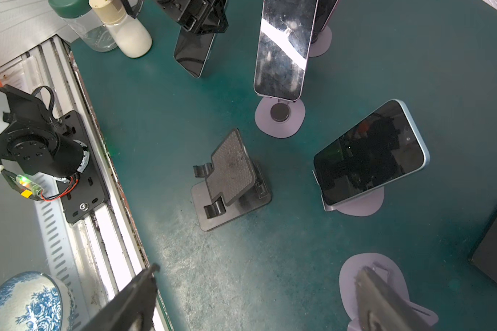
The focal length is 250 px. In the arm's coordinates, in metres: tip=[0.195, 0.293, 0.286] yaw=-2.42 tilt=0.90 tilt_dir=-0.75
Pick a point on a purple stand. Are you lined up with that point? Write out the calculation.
Purple stand: at (285, 128)
Going straight down, the gripper lands at: (278, 267)
Offset right in the image ≈ 0.020 m
Offset up in the image ≈ 0.197 m
Image right, in the arm's axes = (cos(yaw), sin(yaw)) = (cos(-2.42), sin(-2.42)) = (-0.751, -0.661)
Image up, in the arm's axes = (-sin(yaw), cos(yaw)) = (0.661, -0.751)
Move = offset right · image right + offset up · image up = 0.020 · (-0.751, -0.661) + 0.197 · (0.661, -0.751) = (0.115, -0.161) m
Target = tip + move = (0.195, 0.293) + (0.115, -0.161) = (0.310, 0.132) m
Length of the move = √(0.115² + (-0.161)²) = 0.198 m
Lined up (within 0.02 m)? 0.198 ≥ 0.02, so no
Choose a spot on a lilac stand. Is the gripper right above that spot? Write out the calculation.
Lilac stand: at (379, 263)
Going straight down, the gripper lands at: (278, 267)
Offset right in the image ≈ 0.133 m
Offset up in the image ≈ 0.003 m
Image right, in the arm's axes = (cos(yaw), sin(yaw)) = (cos(-2.42), sin(-2.42)) = (-0.751, -0.661)
Image up, in the arm's axes = (-sin(yaw), cos(yaw)) = (0.661, -0.751)
Move = offset right · image right + offset up · image up = 0.133 · (-0.751, -0.661) + 0.003 · (0.661, -0.751) = (-0.098, -0.090) m
Target = tip + move = (0.195, 0.293) + (-0.098, -0.090) = (0.097, 0.203) m
Length of the move = √((-0.098)² + (-0.090)²) = 0.133 m
Lined up (within 0.02 m)? 0.133 ≥ 0.02, so no
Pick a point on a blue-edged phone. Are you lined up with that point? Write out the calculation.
Blue-edged phone: at (379, 151)
Going straight down, the gripper lands at: (278, 267)
Offset right in the image ≈ 0.115 m
Offset up in the image ≈ 0.105 m
Image right, in the arm's axes = (cos(yaw), sin(yaw)) = (cos(-2.42), sin(-2.42)) = (-0.751, -0.661)
Image up, in the arm's axes = (-sin(yaw), cos(yaw)) = (0.661, -0.751)
Move = offset right · image right + offset up · image up = 0.115 · (-0.751, -0.661) + 0.105 · (0.661, -0.751) = (-0.017, -0.155) m
Target = tip + move = (0.195, 0.293) + (-0.017, -0.155) = (0.178, 0.138) m
Length of the move = √((-0.017)² + (-0.155)²) = 0.156 m
Lined up (within 0.02 m)? 0.156 ≥ 0.02, so no
